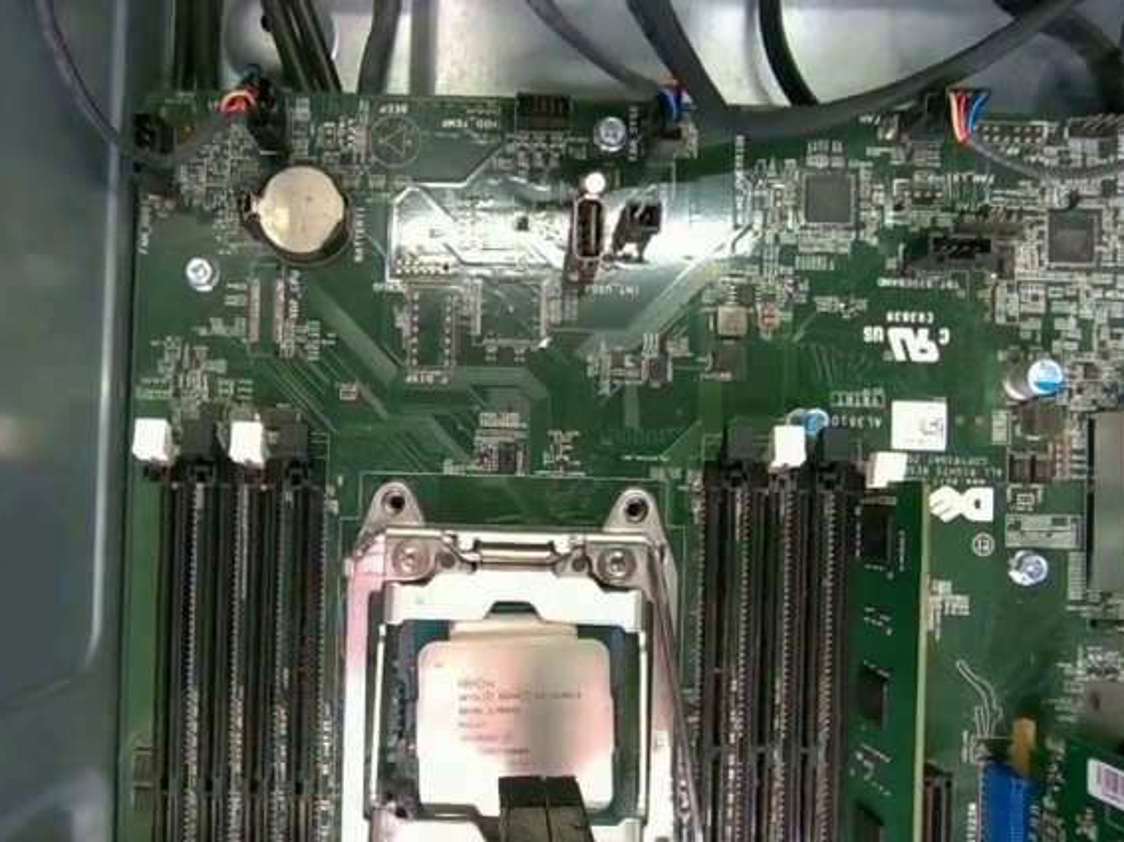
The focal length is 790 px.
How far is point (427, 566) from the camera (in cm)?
17.6
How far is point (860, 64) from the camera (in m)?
0.198
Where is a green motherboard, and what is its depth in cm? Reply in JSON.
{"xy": [880, 600], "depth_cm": 16.4}
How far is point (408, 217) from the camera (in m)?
0.184
